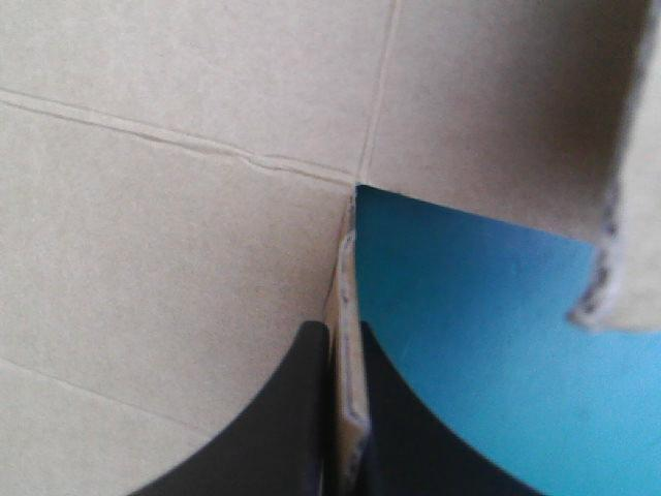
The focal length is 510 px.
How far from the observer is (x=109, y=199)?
0.17 meters

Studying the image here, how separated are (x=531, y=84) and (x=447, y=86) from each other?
22mm

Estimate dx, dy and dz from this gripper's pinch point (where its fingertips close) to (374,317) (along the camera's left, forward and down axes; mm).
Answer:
(-13, 39, -3)

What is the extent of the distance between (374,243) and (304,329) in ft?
0.17

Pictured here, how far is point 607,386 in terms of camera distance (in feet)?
0.50

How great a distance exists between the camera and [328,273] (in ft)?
0.53

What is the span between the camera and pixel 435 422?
0.258 feet

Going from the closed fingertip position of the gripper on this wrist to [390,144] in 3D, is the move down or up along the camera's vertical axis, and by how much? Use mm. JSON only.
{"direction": "up", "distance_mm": 55}

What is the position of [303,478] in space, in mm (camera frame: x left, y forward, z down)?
(3, 61, 30)

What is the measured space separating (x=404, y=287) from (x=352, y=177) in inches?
1.48

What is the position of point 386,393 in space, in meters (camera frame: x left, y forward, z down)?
(-0.010, 0.087, 0.029)

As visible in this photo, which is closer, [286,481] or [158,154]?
[286,481]

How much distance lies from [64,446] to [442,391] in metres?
0.14

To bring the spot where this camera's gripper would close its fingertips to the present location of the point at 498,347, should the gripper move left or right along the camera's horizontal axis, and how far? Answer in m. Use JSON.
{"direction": "right", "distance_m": 0.050}

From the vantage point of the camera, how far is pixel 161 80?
0.16 m

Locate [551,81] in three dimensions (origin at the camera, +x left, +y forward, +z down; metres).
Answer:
(-0.060, 0.139, -0.039)

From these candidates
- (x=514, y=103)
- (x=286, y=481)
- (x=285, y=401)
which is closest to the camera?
(x=286, y=481)

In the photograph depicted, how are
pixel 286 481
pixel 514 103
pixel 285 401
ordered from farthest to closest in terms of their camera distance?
pixel 514 103 → pixel 285 401 → pixel 286 481

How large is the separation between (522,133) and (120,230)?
129 millimetres

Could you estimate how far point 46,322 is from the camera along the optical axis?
7.20 inches

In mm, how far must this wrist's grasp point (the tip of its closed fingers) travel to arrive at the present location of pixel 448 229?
54

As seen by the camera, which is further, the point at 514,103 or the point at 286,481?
the point at 514,103

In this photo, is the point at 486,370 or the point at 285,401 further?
the point at 486,370

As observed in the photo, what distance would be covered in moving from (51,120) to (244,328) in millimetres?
92

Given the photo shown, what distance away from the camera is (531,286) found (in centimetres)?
15.1

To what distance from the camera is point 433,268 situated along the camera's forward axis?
0.15m

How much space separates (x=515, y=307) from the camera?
15.3 cm
